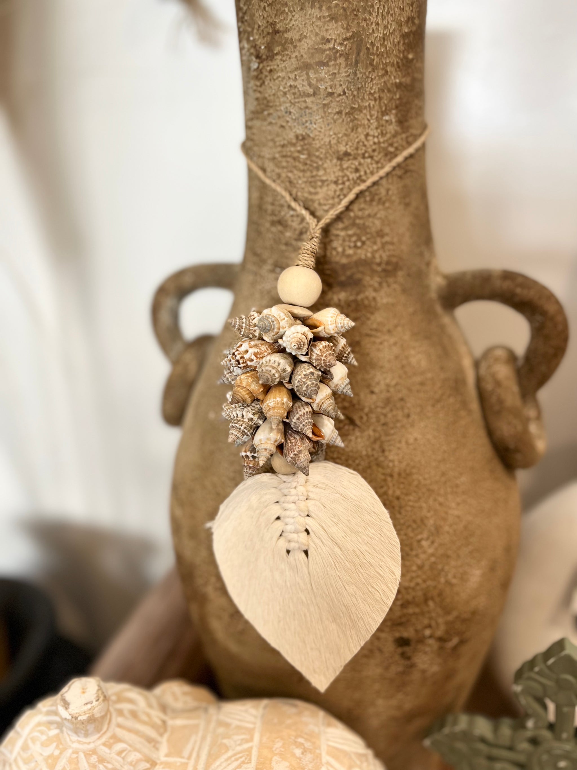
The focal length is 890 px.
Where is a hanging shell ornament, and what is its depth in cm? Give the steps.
Pixel: (298, 495)
Endpoints: (288, 270), (322, 689)
Span in the image = sqrt((322 - 288)^2 + (689 - 270)^2) = 420 px
True span ≈ 22.5 cm
Distance = focal length * true span / span in the image = 890 * 22.5 / 420 = 47.7 cm
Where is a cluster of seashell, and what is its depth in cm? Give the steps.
Pixel: (286, 386)
Endpoints: (272, 468), (300, 308)
Span in the image = sqrt((300 - 272)^2 + (468 - 308)^2) = 162 px
True span ≈ 8.3 cm
Distance = focal length * true span / span in the image = 890 * 8.3 / 162 = 45.6 cm
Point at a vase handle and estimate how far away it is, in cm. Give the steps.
Pixel: (505, 367)
Endpoints: (502, 270), (527, 467)
Span in the image = sqrt((527 - 502)^2 + (467 - 270)^2) = 199 px
True span ≈ 12.6 cm
Distance = focal length * true span / span in the image = 890 * 12.6 / 199 = 56.4 cm
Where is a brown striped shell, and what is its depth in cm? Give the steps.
Pixel: (248, 355)
Endpoints: (223, 366), (273, 343)
Span in the image = sqrt((273 - 223)^2 + (366 - 343)^2) = 55 px
True span ≈ 2.8 cm
Distance = focal length * true span / span in the image = 890 * 2.8 / 55 = 45.3 cm
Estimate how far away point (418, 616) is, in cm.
53.9
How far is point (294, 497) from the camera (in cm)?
47.0
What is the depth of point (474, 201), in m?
0.748
